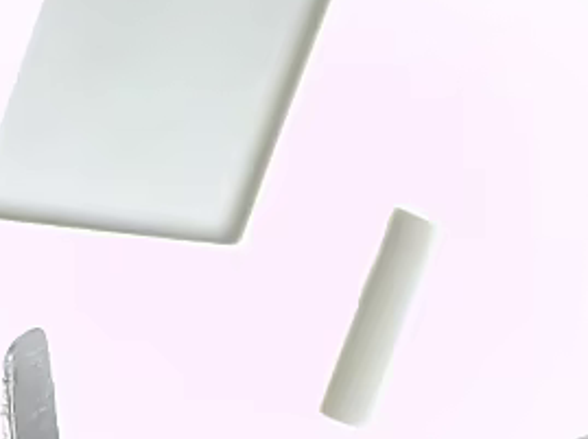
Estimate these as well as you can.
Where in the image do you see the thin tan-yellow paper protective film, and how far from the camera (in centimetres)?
No thin tan-yellow paper protective film visible.
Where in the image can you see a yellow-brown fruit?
No yellow-brown fruit in view.
